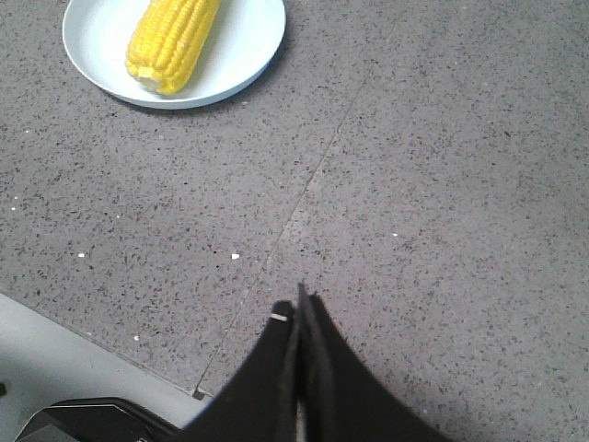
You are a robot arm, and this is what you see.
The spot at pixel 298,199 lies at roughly 33 cm from the camera.
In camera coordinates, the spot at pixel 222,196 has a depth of 33 cm.
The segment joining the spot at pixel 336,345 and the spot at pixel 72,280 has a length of 26 cm.
